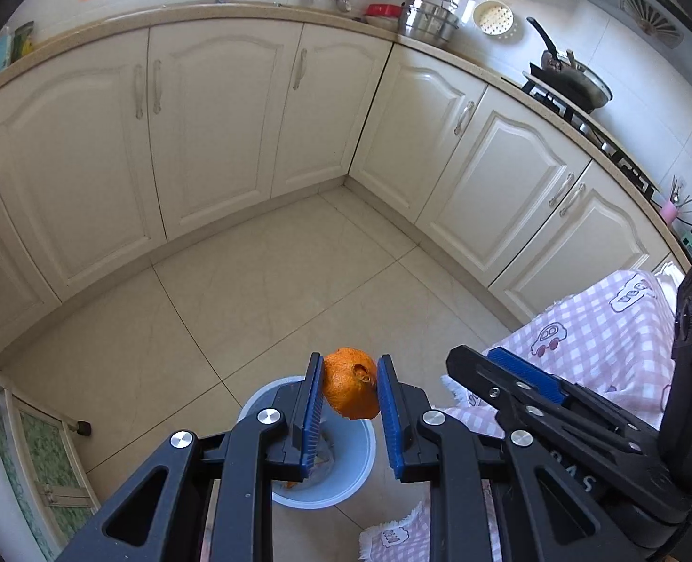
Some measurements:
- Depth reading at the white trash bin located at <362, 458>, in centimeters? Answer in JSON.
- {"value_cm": 45.9}
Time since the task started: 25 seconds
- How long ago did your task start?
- 25 seconds ago
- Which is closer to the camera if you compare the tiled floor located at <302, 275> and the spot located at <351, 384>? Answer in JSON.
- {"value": "spot located at <351, 384>"}
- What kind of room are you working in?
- I'm in a kitchen with pale cabinets along the walls.
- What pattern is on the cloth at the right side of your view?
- It has a purple and white checked pattern with little cartoon pictures such as a car.
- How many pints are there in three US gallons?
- There are 24 pints in three US gallons.
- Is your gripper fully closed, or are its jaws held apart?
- The jaws are partly open, held apart by an orange, rounded object between them.
